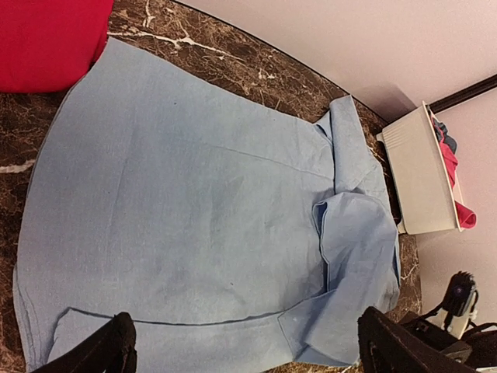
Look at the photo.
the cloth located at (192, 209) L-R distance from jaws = 5.5 centimetres to the left
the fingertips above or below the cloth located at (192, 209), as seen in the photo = below
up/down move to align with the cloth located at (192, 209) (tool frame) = 4.4 centimetres down
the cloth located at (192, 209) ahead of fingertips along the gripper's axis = 17.6 centimetres
